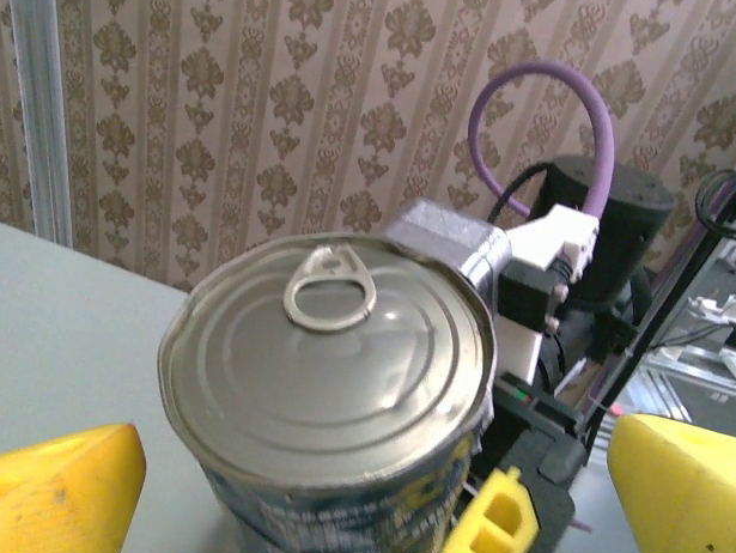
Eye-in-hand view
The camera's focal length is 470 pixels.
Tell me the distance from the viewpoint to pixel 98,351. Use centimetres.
Around 29.1 centimeters.
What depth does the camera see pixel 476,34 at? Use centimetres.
Its depth is about 59.8 centimeters.
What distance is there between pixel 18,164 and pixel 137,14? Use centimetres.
Close to 31.9 centimeters.
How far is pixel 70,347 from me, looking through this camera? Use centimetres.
I'd say 28.7 centimeters.
